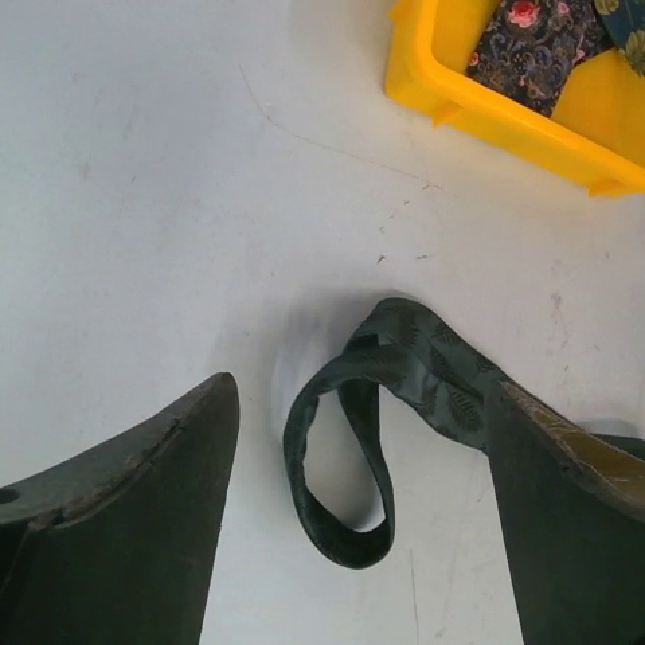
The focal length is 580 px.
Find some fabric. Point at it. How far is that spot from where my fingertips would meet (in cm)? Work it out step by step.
Where the fingertips would meet: pixel (355, 392), depth ~ 14.9 cm
Fabric: pixel (406, 355), depth ~ 34.1 cm
Ahead = object depth - fingertip depth = 34.1 - 14.9 = 19.2 cm
Right of the fingertips ~ 2.7 cm
Down from the fingertips ~ 0.1 cm
Distance = sqrt(ahead**2 + right**2 + down**2) = sqrt(19.2**2 + 2.7**2 + 0.1**2) = 19.4 cm
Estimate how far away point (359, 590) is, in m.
0.350
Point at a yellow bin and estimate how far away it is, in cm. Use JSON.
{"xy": [616, 135], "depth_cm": 46.8}
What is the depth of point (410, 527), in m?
0.369
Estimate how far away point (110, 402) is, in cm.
29.0
